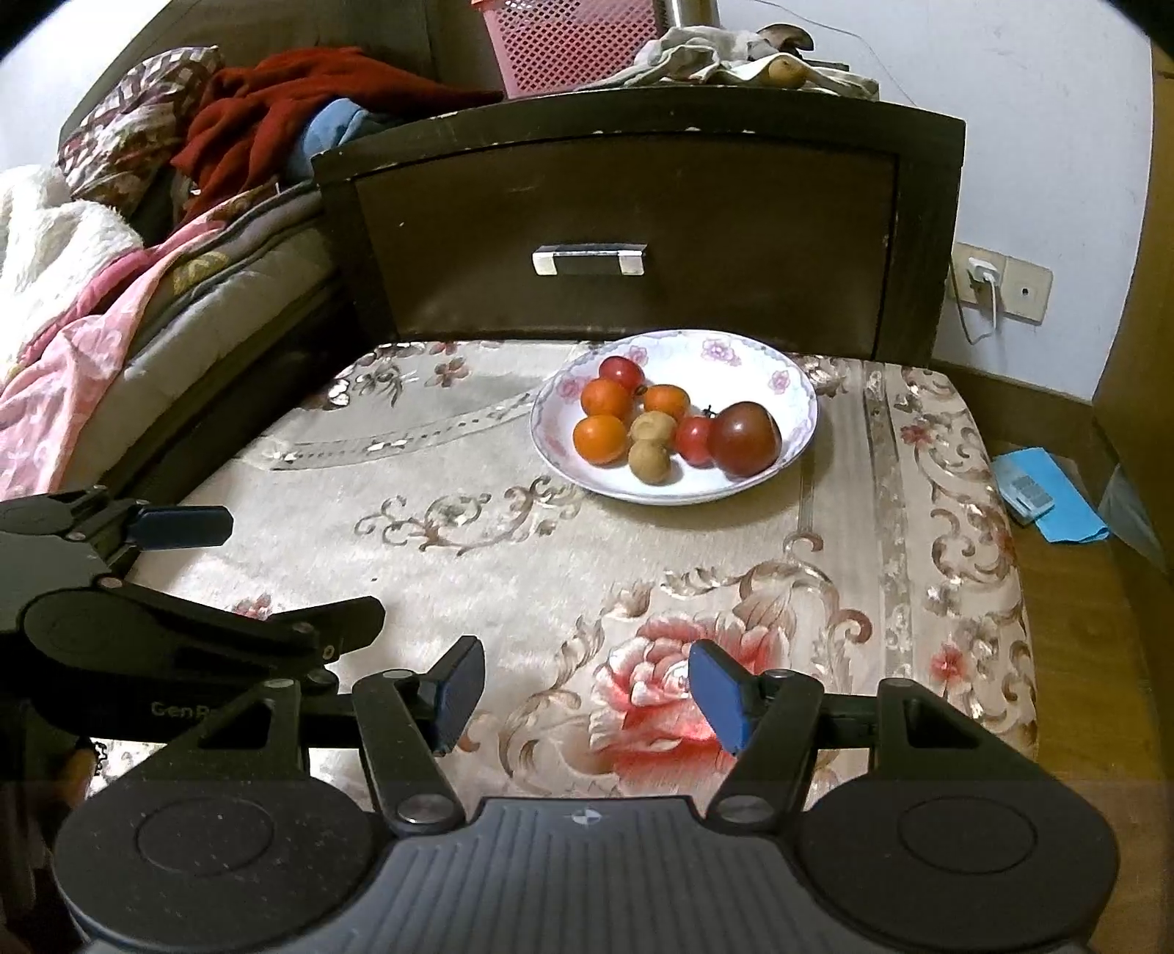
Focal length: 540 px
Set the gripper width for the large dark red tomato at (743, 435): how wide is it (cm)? The large dark red tomato at (743, 435): about 3.9 cm.
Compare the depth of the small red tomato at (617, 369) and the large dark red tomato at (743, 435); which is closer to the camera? The large dark red tomato is nearer.
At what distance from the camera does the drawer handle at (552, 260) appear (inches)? The camera is 15.5 in from the drawer handle at (552, 260).
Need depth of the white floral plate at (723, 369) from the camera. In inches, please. It's 14.9 in away.
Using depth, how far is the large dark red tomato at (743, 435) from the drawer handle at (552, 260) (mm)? Looks like 225 mm.
